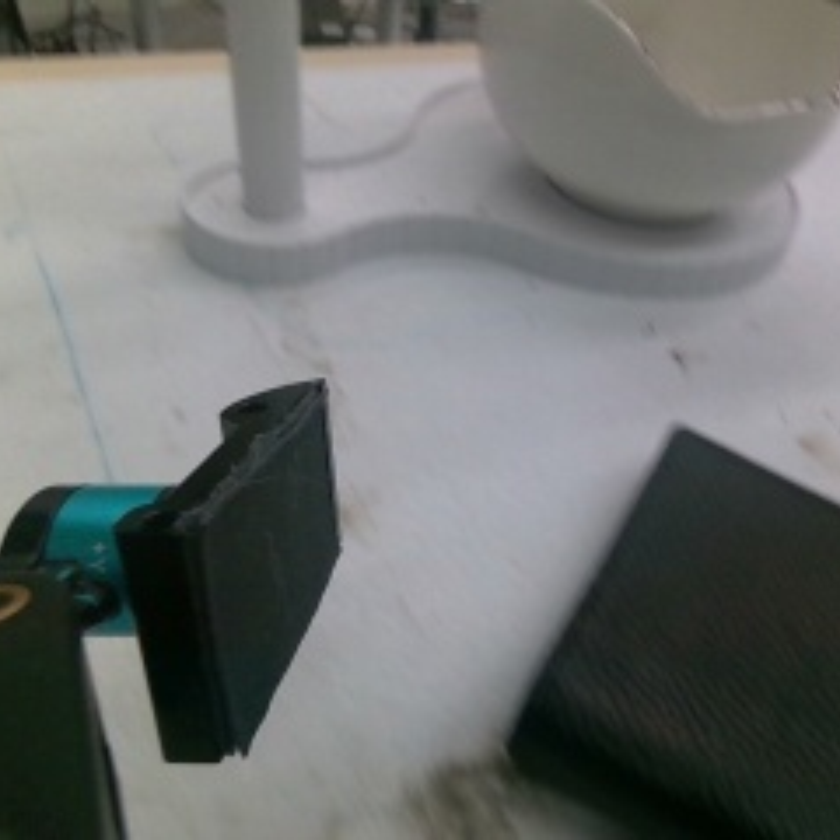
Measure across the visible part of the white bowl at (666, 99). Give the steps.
Real span ≈ 11.5 cm
Edges: (495, 110), (838, 110)
Span in pixels = 838 − 495 = 343 px
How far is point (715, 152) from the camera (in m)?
0.242
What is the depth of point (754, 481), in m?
0.196
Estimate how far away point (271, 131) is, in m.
0.232
